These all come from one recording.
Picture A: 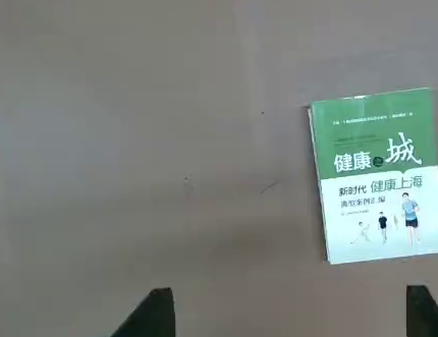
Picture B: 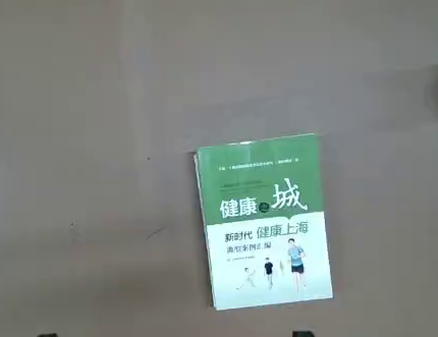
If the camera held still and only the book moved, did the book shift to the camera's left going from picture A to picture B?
yes
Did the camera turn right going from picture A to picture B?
yes
